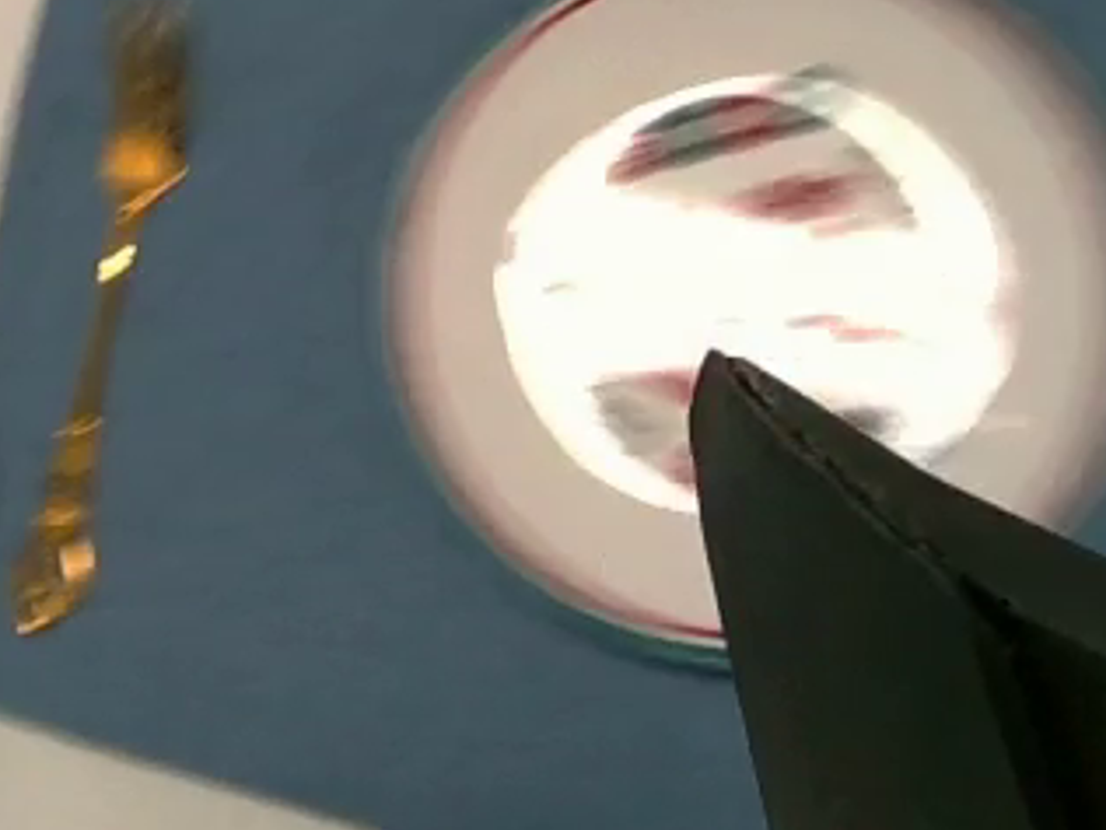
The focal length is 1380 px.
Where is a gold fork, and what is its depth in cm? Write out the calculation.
Pixel: (145, 155)
Edges: (48, 627), (170, 5)
Size in the image = sqrt((170 - 48)**2 + (627 - 5)**2) = 634 px
Physical size ~ 20.4 cm
Distance from the camera = focal length * physical size / size in the image = 1380 * 20.4 / 634 = 44.4 cm
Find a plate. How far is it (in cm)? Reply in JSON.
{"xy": [796, 155], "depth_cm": 38.7}
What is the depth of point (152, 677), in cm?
41.2
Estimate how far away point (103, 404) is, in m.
0.436
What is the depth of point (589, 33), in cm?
40.3
